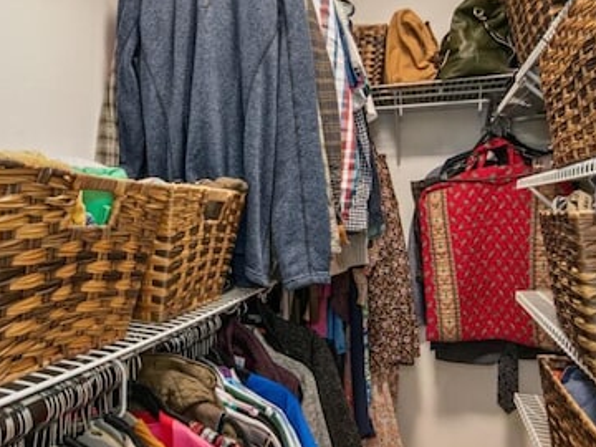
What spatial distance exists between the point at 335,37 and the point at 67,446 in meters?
1.06

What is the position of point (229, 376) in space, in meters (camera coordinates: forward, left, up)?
(1.02, 0.14, -0.32)

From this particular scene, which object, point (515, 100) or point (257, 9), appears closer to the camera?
point (257, 9)

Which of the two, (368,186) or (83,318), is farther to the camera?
(368,186)

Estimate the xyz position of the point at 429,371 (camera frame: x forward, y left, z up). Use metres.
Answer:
(2.18, -0.58, -0.65)

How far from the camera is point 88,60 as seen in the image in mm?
1162

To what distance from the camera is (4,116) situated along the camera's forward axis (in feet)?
3.03

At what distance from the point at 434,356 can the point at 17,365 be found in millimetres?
1916

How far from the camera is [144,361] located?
950 mm

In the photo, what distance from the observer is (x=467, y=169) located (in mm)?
1979

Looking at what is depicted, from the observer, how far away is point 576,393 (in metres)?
0.88

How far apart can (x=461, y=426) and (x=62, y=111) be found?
78.6 inches

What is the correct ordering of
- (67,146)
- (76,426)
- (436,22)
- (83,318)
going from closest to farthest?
(83,318), (76,426), (67,146), (436,22)

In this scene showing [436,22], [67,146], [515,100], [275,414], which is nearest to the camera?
[275,414]

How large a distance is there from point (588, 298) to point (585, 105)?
308 millimetres

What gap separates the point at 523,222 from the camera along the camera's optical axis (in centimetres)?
187

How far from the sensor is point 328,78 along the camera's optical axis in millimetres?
1131

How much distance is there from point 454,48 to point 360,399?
1339 millimetres

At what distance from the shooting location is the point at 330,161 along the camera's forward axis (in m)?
1.15

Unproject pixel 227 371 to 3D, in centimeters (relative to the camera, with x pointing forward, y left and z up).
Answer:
(104, 15, -31)

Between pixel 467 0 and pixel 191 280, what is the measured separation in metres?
1.58

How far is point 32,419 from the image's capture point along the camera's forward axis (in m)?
0.67

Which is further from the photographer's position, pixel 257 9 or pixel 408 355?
pixel 408 355
